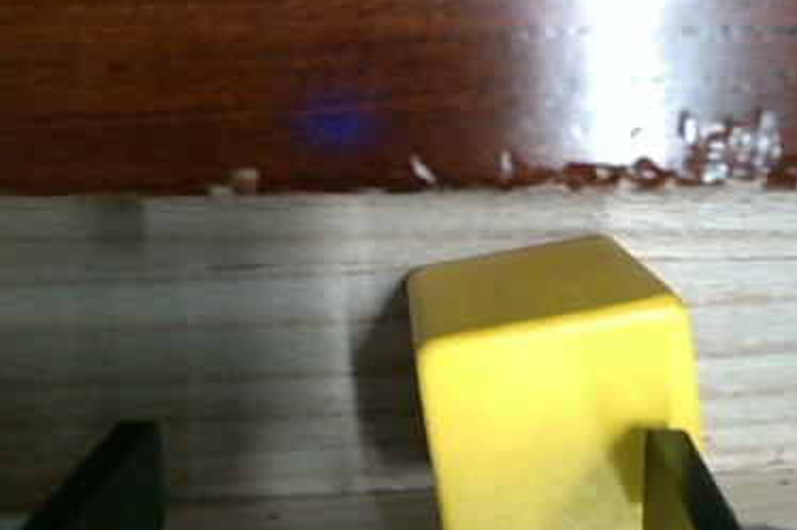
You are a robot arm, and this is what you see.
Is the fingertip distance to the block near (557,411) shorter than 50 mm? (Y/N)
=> Y
